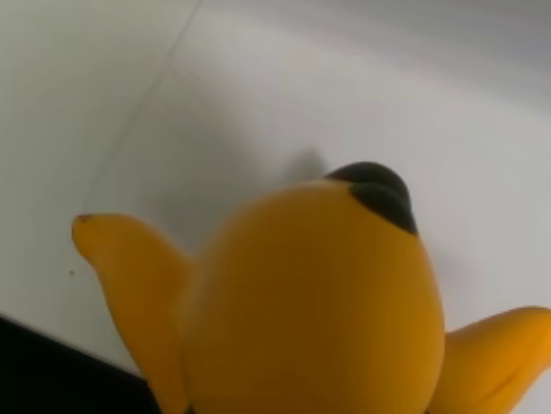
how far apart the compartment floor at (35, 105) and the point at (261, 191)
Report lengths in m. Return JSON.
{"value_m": 0.090}

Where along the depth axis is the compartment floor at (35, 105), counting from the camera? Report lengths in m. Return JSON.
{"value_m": 0.239}

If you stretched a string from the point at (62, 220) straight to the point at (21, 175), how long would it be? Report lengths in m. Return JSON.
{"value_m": 0.024}

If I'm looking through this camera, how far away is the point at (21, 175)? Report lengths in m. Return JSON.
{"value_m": 0.226}

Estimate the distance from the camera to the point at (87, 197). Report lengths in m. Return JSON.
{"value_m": 0.222}

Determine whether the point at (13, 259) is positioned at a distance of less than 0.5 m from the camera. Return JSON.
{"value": true}

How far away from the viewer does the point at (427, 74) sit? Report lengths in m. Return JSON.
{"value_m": 0.244}

